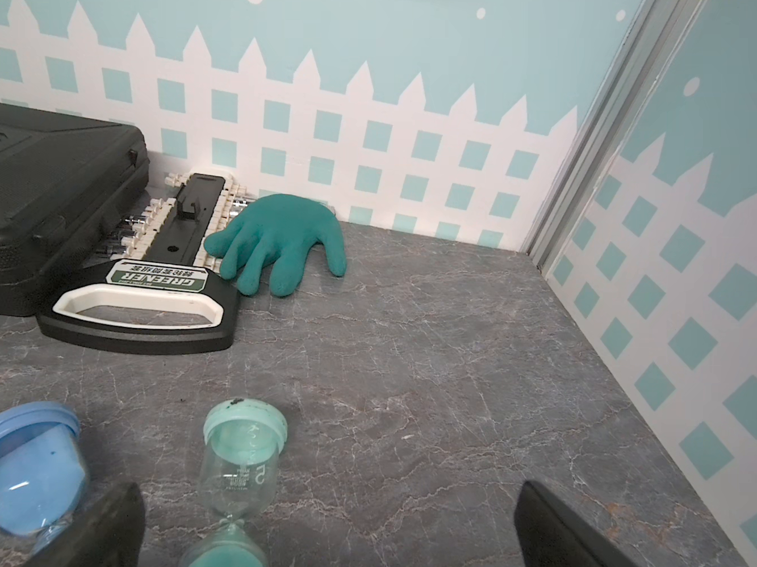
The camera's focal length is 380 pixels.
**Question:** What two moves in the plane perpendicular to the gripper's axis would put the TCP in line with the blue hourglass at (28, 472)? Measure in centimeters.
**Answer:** 12.8 cm left, 4.5 cm down.

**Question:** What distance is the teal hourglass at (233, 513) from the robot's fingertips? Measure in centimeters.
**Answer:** Roughly 10.1 cm.

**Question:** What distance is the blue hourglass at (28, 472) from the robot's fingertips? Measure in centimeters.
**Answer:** Roughly 14.4 cm.

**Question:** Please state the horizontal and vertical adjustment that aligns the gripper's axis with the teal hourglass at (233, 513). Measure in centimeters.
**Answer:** 4.6 cm left, 7.4 cm down.

